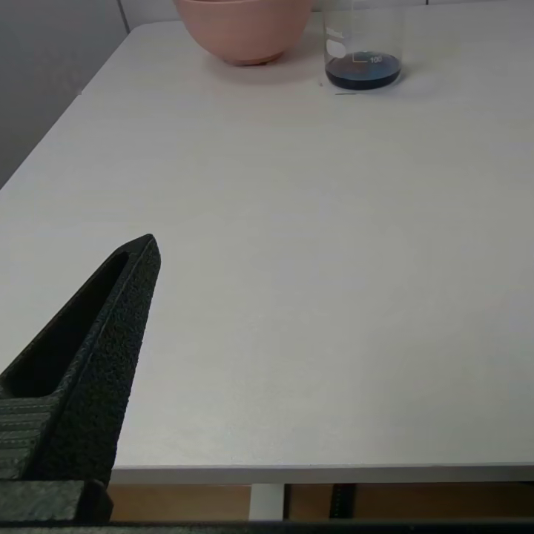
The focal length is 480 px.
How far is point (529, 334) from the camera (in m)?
0.251
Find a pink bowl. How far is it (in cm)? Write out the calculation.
Location: (245, 30)
Edge pixels: (189, 32), (302, 32)
Apparent size = 302 − 189 = 113 px
Real size ≈ 11.5 cm
Depth = focal length × real size ÷ apparent size = 480 × 11.5 ÷ 113 = 48.8 cm
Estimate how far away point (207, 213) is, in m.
0.341
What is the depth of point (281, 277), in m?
0.292
